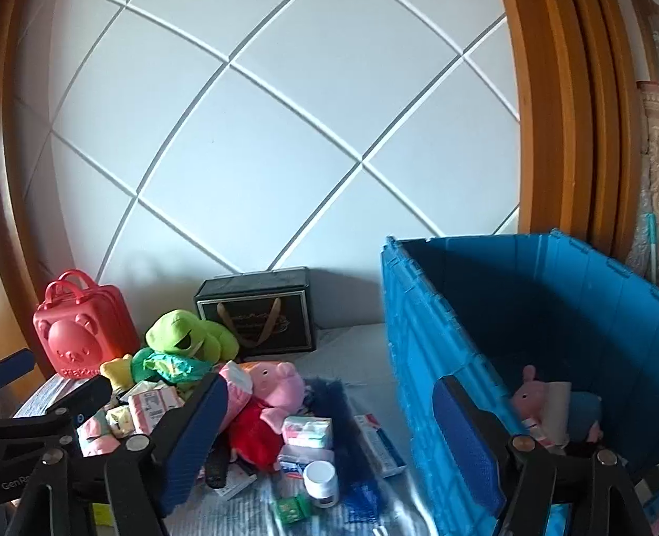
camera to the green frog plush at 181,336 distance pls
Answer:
22.6 inches
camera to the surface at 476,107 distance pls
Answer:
28.3 inches
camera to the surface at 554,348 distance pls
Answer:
22.0 inches
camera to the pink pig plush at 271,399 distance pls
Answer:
19.4 inches
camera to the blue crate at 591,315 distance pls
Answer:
17.8 inches
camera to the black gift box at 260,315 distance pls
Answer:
28.9 inches
